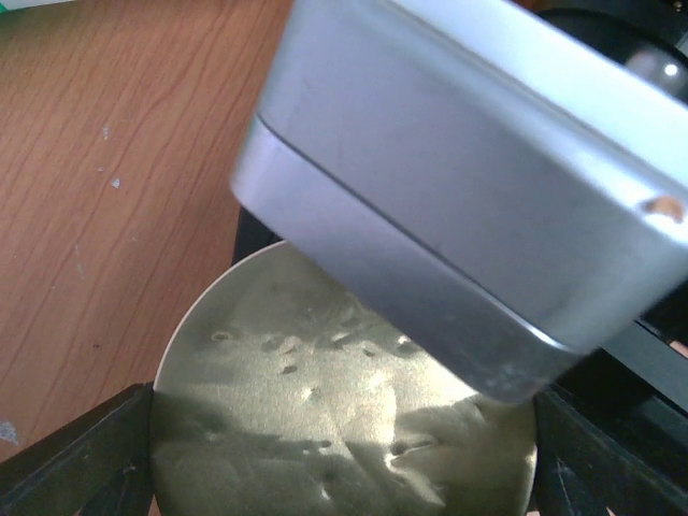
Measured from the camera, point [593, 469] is 7.0 cm away.
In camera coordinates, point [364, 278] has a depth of 6.8 cm.
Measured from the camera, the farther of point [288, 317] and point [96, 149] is point [96, 149].
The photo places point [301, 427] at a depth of 8.6 cm.
